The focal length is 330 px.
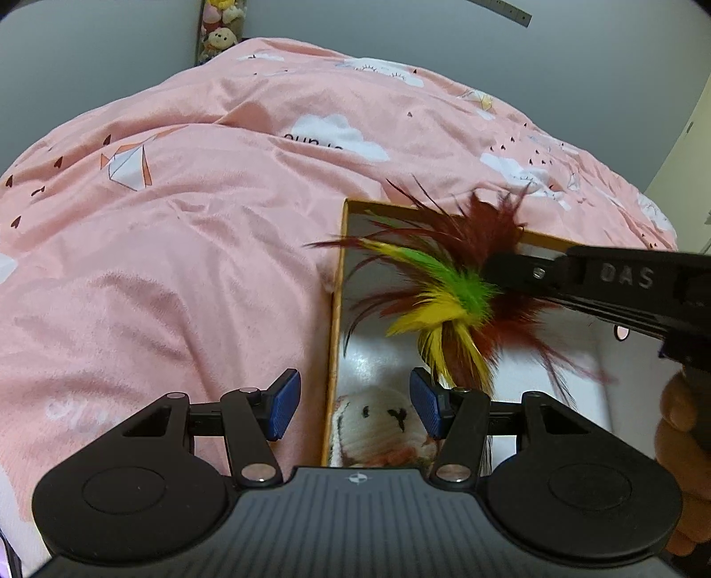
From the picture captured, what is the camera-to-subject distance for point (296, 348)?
215 millimetres

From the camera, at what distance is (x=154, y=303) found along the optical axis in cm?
15.4

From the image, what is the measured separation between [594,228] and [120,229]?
0.80 m

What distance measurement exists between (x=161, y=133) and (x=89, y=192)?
11.8 cm

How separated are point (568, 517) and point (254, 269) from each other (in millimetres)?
226

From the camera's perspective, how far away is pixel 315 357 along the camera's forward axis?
0.22m

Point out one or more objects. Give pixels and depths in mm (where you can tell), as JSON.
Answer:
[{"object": "white knitted plush animal", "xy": [378, 423], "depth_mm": 192}, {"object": "pink duvet", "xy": [178, 231], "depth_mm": 205}, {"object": "feather toy", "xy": [453, 285]}, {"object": "open cardboard box", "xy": [338, 311]}]

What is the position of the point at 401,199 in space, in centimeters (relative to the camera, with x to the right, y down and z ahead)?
(5.4, -12.0, 39.4)

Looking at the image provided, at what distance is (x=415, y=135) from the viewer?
0.46 metres

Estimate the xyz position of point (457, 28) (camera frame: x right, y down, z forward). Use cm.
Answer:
(57.4, -154.0, 137.5)

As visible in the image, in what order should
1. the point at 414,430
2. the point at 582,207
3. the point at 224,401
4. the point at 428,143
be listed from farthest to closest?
the point at 582,207 > the point at 428,143 > the point at 414,430 > the point at 224,401

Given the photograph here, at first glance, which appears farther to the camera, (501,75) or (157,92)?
(501,75)

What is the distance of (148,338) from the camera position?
145mm

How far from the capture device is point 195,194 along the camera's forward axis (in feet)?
0.85

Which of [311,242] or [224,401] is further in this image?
[311,242]

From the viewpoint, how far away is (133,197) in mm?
247

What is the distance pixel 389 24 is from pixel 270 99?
5.538 ft

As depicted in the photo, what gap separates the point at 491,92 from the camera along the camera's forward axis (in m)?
1.64
